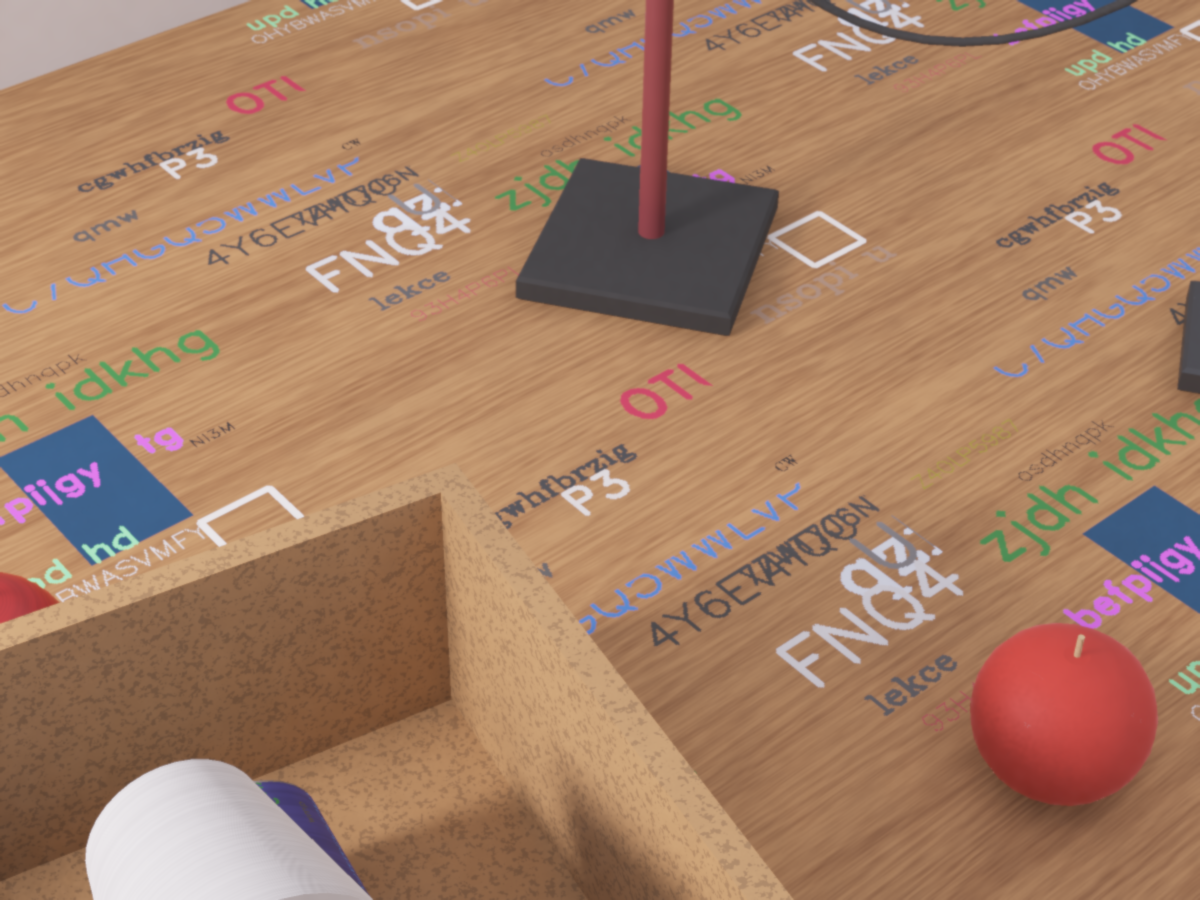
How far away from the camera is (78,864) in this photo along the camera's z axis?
0.782 meters

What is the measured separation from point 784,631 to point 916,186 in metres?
0.365

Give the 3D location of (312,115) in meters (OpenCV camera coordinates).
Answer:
(-0.170, -0.198, 1.202)

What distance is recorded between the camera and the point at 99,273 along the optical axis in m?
1.079

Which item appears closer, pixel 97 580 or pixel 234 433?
pixel 97 580

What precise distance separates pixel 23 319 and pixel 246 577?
14.30 inches

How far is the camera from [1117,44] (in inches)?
50.31

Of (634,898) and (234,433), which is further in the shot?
(234,433)

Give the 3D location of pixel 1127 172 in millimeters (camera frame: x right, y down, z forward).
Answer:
(303, -160, 1167)

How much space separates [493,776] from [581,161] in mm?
438

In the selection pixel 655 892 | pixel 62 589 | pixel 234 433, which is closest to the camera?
pixel 655 892

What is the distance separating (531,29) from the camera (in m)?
1.282

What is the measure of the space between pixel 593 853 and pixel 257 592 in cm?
15.8

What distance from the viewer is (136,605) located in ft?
2.387

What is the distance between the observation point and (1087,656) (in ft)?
2.577

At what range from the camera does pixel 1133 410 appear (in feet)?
3.295

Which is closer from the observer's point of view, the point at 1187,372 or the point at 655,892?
the point at 655,892

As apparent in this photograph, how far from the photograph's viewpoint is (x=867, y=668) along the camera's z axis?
2.856ft

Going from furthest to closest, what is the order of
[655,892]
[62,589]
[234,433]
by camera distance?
[234,433] → [62,589] → [655,892]

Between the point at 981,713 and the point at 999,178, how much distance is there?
45.3cm

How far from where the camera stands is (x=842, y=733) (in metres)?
0.843

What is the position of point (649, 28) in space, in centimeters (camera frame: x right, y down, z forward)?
(2.4, -20.9, 100.4)

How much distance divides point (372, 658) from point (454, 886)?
0.096 metres
